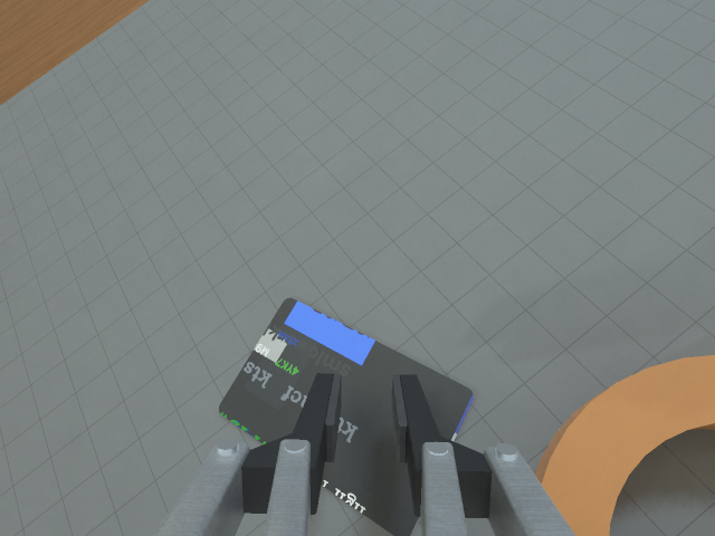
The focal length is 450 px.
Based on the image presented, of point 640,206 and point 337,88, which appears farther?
point 337,88

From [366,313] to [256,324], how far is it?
0.159 feet

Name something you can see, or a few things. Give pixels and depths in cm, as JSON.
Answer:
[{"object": "card", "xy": [364, 409], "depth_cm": 16.4}]

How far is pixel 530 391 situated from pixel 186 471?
13.2 cm

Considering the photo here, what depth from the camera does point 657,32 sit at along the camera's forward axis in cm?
20.0

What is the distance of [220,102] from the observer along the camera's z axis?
9.97 inches

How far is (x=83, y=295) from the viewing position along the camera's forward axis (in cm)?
22.0

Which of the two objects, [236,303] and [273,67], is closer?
[236,303]

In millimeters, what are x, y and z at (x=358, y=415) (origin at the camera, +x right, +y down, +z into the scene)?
(0, 54, 163)

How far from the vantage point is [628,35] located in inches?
7.99

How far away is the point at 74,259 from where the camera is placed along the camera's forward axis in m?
0.232

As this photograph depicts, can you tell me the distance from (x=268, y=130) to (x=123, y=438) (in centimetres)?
16.0

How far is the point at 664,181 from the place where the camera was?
0.171 m

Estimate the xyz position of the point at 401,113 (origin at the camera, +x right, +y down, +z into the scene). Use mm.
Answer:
(22, -75, 217)

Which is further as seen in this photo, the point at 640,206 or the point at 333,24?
the point at 333,24

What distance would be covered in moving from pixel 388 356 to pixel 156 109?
206mm

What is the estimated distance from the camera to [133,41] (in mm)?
300

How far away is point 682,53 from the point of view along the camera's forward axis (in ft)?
0.631
